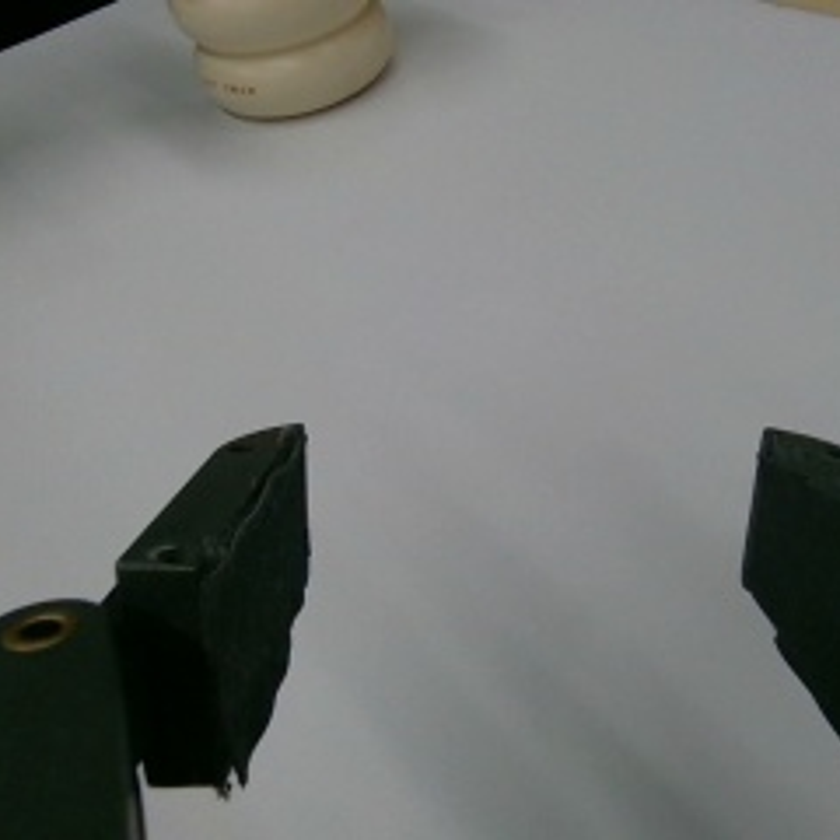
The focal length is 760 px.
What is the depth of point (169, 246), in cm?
32.2
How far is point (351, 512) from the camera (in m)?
0.218
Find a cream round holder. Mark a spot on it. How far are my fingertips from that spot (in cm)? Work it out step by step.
Where the fingertips would meet: pixel (514, 464), depth ≈ 11.2 cm
Cream round holder: pixel (292, 54), depth ≈ 35.2 cm
Ahead = object depth - fingertip depth = 35.2 - 11.2 = 24.0 cm
Right of the fingertips ≈ -8.4 cm
Down from the fingertips ≈ -17.6 cm
Straight-line distance = √(ahead² + right² + down²) = √(24.0² + (-8.4)² + (-17.6)²) = 30.9 cm
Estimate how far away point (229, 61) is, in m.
0.355
